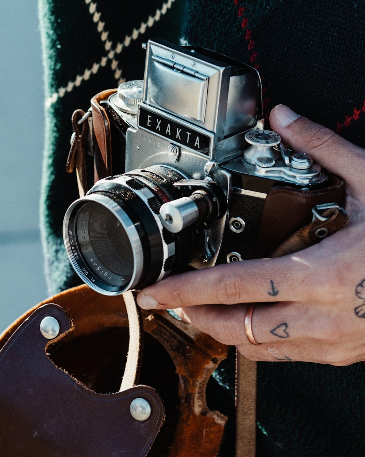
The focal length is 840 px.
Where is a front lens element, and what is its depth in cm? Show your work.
Location: (104, 243)
Endpoints: (84, 197), (125, 290)
Size in pixels = √((125 − 84)² + (290 − 197)²) = 102 px
True size ≈ 5.5 cm
Depth = focal length × true size ÷ size in pixels = 840 × 5.5 ÷ 102 = 45.3 cm
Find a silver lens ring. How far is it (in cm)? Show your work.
Location: (146, 200)
Endpoints: (126, 174), (171, 270)
Size in pixels = √((171 − 126)² + (270 − 174)²) = 106 px
True size ≈ 5.5 cm
Depth = focal length × true size ÷ size in pixels = 840 × 5.5 ÷ 106 = 43.6 cm
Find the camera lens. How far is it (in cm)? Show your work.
Location: (126, 232)
Endpoints: (84, 281), (176, 171)
Size in pixels = √((176 − 84)² + (281 − 171)²) = 143 px
True size ≈ 7.5 cm
Depth = focal length × true size ÷ size in pixels = 840 × 7.5 ÷ 143 = 44.1 cm
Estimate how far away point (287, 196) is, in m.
0.416
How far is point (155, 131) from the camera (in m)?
0.461
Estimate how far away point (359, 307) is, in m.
0.404
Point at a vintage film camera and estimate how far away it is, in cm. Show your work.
Location: (189, 175)
Endpoints: (86, 282), (260, 81)
Size in pixels = √((260 − 86)² + (282 − 81)²) = 266 px
True size ≈ 13.9 cm
Depth = focal length × true size ÷ size in pixels = 840 × 13.9 ÷ 266 = 43.9 cm
